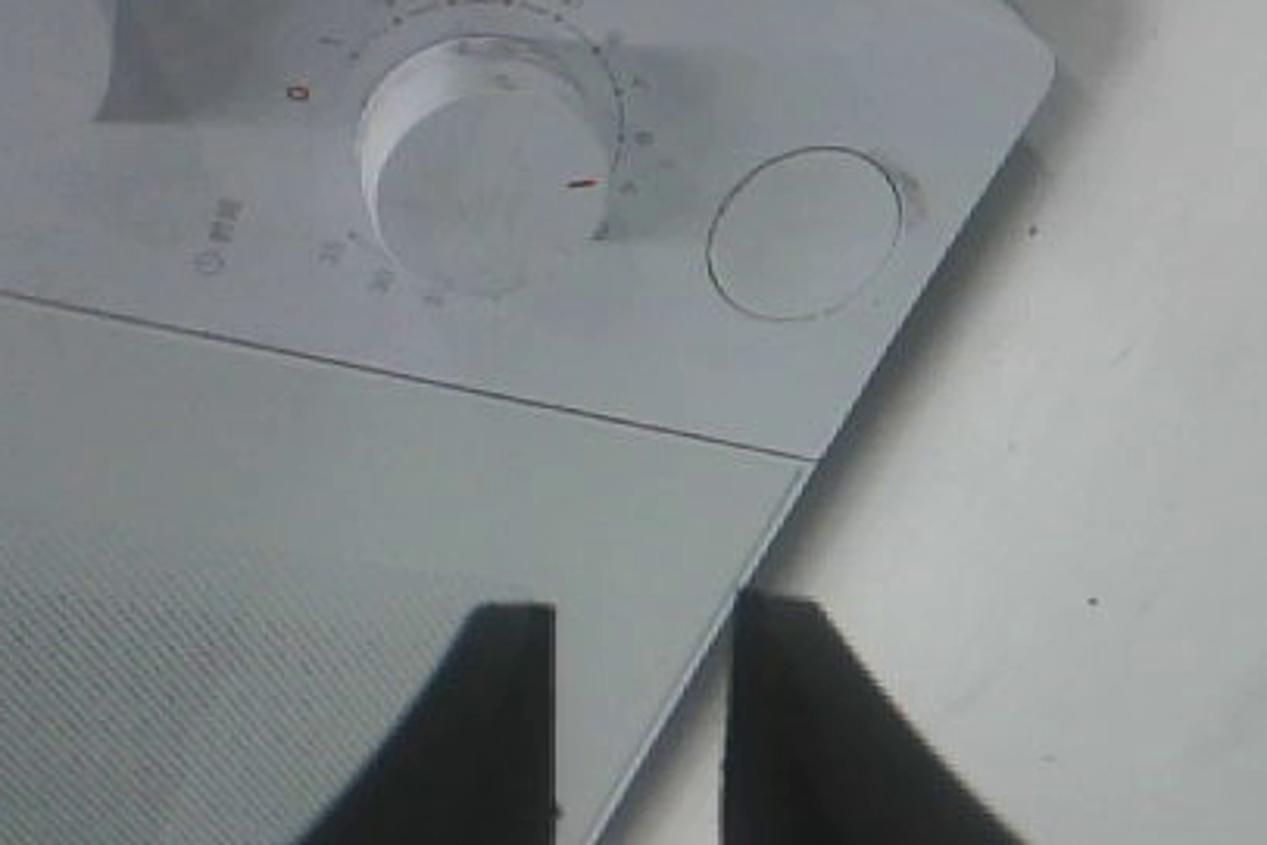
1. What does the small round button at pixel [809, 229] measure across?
about 3.5cm
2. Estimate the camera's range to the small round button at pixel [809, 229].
about 27.4cm
